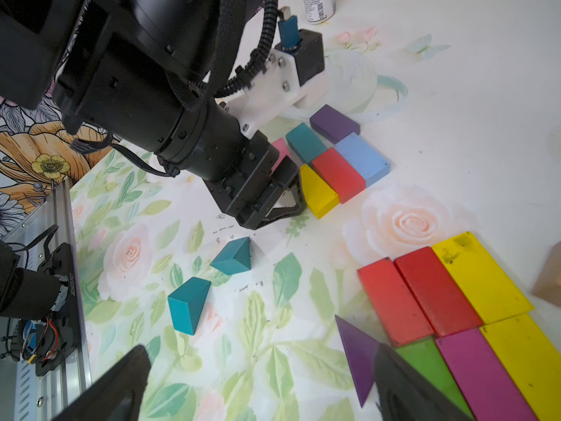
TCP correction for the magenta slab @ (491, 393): 0.144 m right, 0.068 m down.
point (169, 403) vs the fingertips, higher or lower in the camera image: Lower.
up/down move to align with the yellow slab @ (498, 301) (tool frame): 0.032 m down.
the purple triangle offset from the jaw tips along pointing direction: 0.054 m.
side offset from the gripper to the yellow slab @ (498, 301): 0.165 m right.
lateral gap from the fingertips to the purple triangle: 0.073 m right.
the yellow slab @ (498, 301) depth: 0.163 m.
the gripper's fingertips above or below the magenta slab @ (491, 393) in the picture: Above.
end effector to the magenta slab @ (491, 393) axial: 0.025 m.
